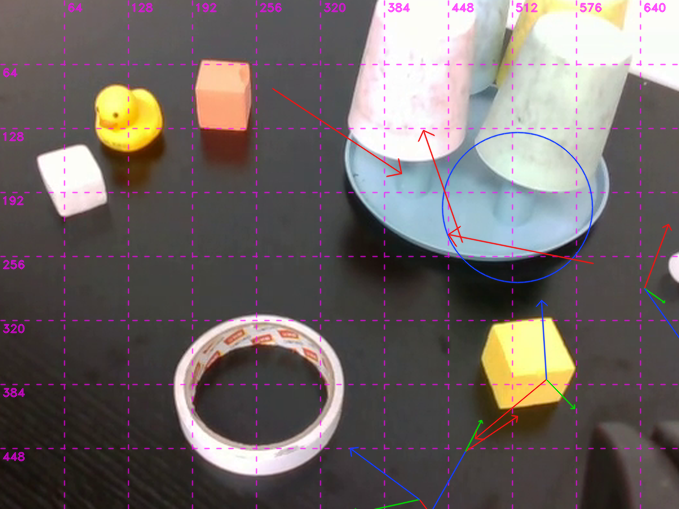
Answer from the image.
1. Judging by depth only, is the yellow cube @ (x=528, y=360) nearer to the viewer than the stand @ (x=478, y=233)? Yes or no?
Yes
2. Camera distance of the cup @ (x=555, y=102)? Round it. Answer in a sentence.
The camera is 45 centimetres from the cup @ (x=555, y=102).
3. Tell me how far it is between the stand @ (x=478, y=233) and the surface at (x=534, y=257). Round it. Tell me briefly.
About 4 centimetres, straight-line.
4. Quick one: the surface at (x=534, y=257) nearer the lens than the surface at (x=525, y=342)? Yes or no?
No
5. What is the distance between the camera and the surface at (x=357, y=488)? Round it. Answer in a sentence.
The surface at (x=357, y=488) sits about 41 centimetres away.
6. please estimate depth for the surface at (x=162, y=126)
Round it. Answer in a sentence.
That's 59 centimetres.
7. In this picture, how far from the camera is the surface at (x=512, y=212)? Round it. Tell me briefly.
Somewhere near 54 centimetres.
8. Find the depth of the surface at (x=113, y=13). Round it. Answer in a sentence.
It's 69 centimetres away.
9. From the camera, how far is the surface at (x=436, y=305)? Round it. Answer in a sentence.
It's roughly 50 centimetres from the lens.
